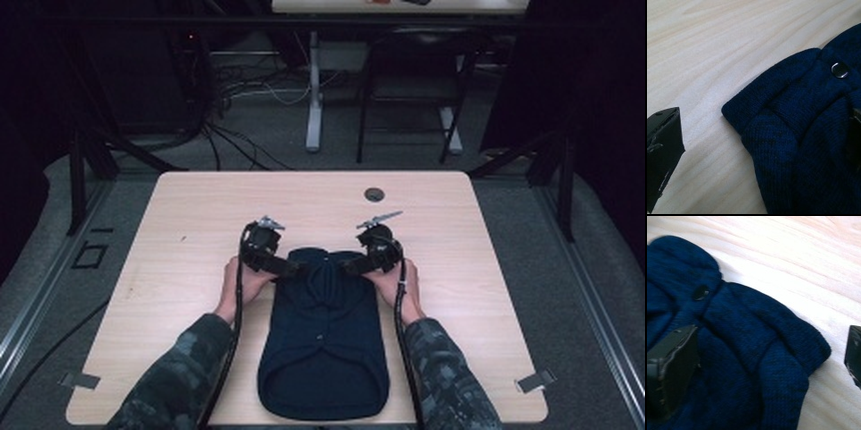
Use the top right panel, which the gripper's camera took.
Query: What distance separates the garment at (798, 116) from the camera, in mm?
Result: 101 millimetres
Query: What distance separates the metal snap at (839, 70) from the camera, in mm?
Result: 126 millimetres
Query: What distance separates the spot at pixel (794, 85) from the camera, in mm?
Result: 110 millimetres
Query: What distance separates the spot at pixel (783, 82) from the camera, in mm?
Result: 110 millimetres
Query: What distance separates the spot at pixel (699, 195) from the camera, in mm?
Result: 110 millimetres
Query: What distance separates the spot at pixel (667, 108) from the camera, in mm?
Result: 128 millimetres
